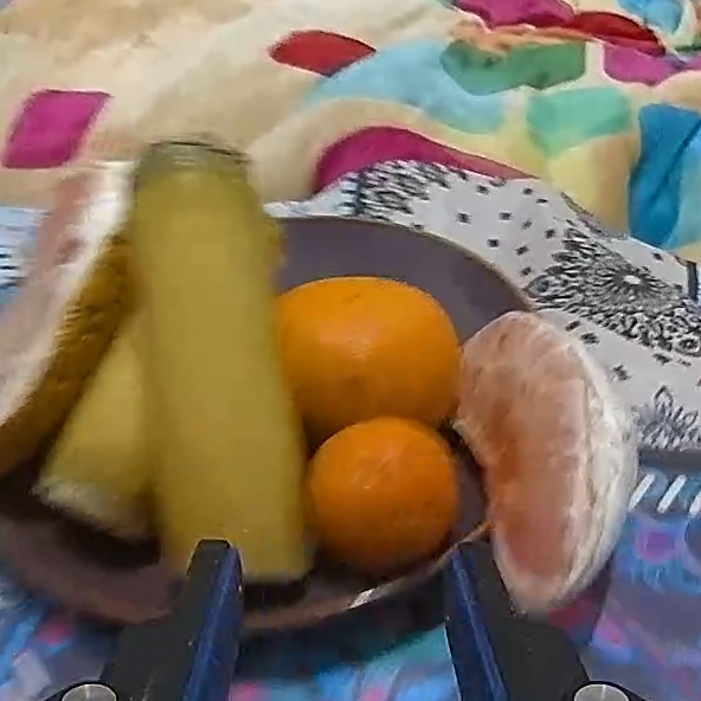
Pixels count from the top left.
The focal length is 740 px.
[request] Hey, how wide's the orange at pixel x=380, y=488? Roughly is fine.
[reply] It measures about 4 cm.
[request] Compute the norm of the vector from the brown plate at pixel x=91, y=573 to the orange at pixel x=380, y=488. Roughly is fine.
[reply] roughly 8 cm
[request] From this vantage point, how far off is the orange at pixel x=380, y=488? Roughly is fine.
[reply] Roughly 17 cm.
